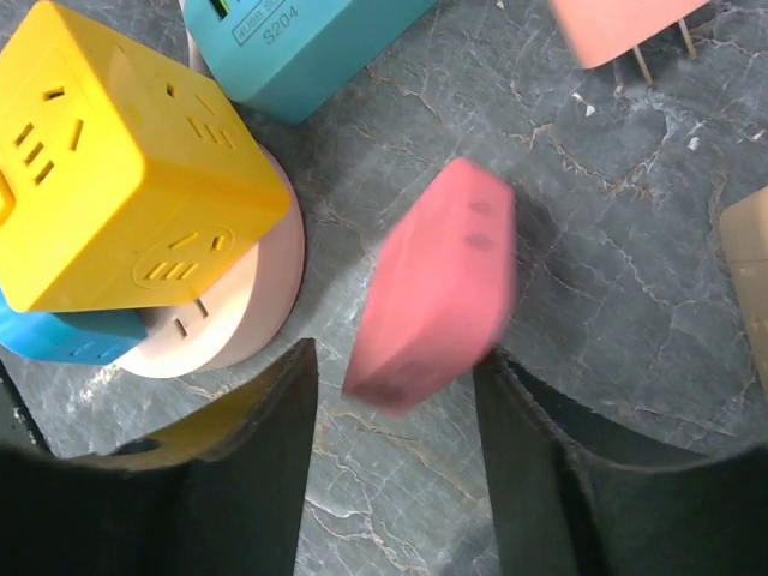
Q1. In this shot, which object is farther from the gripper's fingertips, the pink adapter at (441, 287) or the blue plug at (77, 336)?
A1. the blue plug

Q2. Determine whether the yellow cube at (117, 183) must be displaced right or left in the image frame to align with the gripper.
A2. right

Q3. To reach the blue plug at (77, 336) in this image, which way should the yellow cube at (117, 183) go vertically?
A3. down

